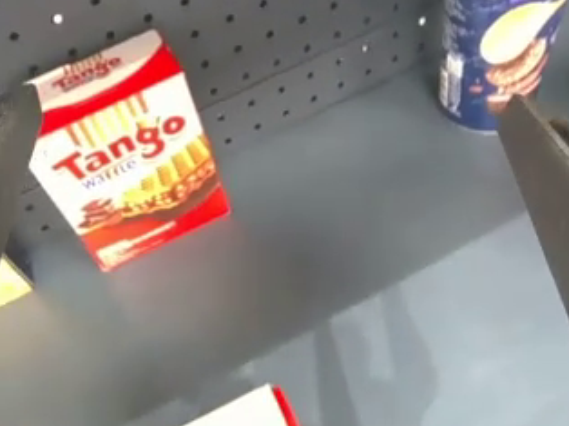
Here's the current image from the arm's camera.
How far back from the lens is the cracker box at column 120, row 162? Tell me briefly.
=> In camera coordinates, the cracker box at column 120, row 162 has a depth of 35.5 centimetres.
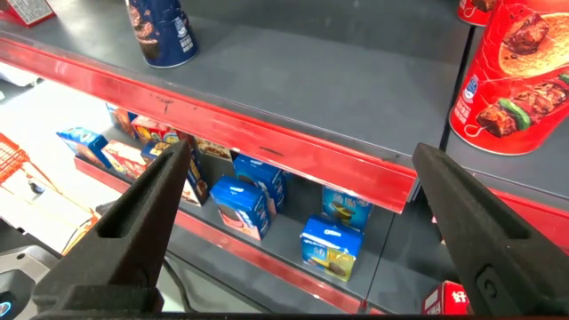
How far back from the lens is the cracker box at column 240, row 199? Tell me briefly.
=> In camera coordinates, the cracker box at column 240, row 199 has a depth of 56.5 centimetres.
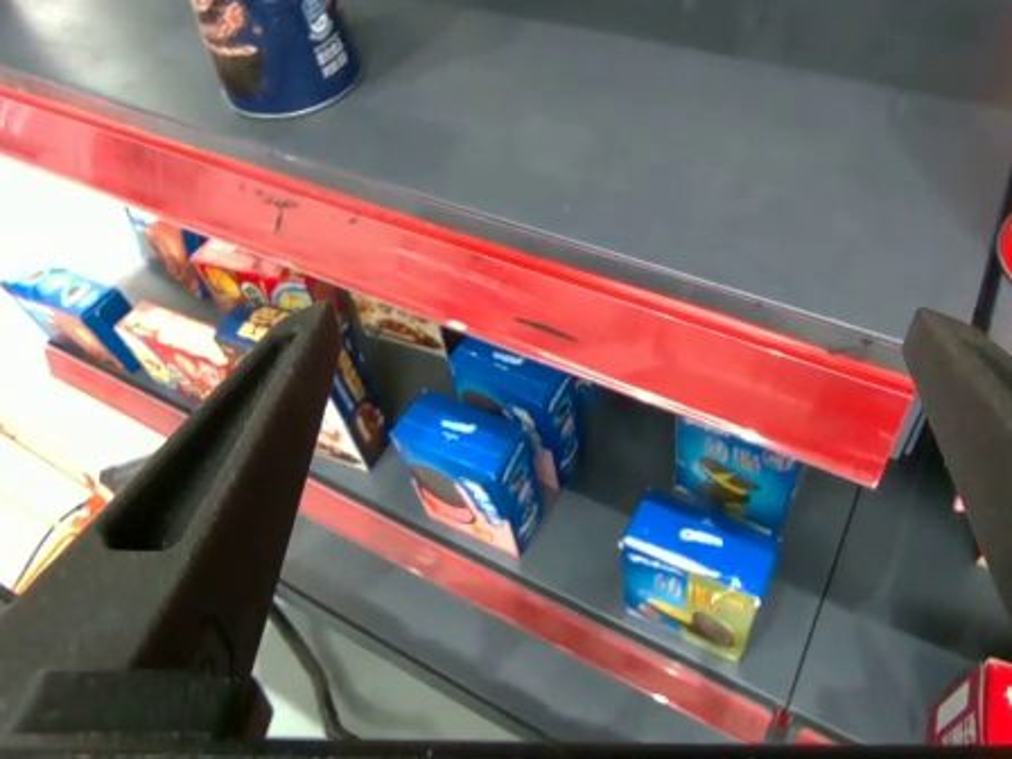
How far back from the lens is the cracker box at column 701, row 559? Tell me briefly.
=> In camera coordinates, the cracker box at column 701, row 559 has a depth of 49.8 centimetres.
